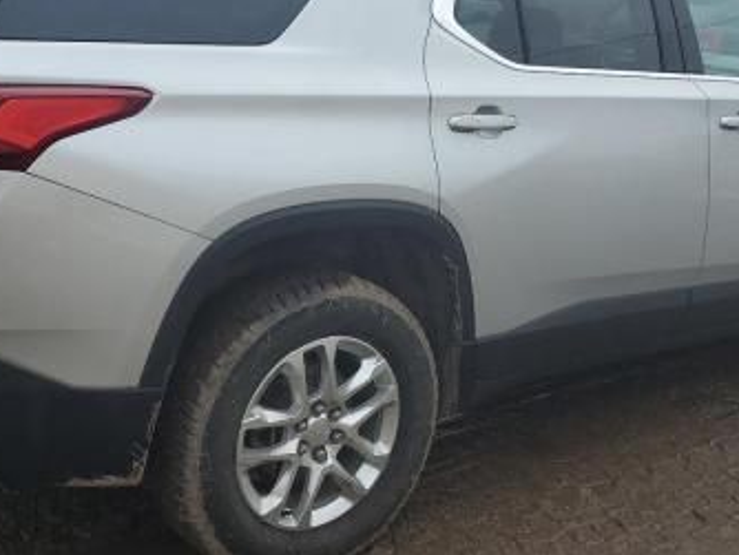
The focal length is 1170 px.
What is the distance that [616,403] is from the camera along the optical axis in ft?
14.5

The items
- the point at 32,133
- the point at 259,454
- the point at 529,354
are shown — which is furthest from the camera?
the point at 529,354

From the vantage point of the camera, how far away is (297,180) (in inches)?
109

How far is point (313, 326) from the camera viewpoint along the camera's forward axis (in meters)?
2.89

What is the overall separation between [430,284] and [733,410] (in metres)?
1.75

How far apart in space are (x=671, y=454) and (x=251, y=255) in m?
1.87

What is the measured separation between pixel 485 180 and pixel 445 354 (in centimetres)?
51

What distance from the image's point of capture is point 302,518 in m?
2.99

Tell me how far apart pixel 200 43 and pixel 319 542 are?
50.9 inches

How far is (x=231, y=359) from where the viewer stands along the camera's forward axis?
277 cm

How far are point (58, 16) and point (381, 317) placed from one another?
109cm

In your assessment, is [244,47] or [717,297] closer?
[244,47]

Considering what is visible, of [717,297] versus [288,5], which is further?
[717,297]

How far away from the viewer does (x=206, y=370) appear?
2.76 meters

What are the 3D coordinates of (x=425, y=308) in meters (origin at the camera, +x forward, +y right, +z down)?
(3.26, 0.16, 0.09)

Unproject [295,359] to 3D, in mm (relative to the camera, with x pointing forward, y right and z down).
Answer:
(2885, -182, 200)

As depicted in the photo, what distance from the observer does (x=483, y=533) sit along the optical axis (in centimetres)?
334

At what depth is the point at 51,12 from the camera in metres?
2.53

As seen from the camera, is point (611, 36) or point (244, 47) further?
point (611, 36)

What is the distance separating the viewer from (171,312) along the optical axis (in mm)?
2645

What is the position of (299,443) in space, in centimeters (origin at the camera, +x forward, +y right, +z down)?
(296, -18, 42)

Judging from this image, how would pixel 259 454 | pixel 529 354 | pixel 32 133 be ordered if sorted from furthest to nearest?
pixel 529 354
pixel 259 454
pixel 32 133

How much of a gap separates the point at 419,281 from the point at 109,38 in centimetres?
111
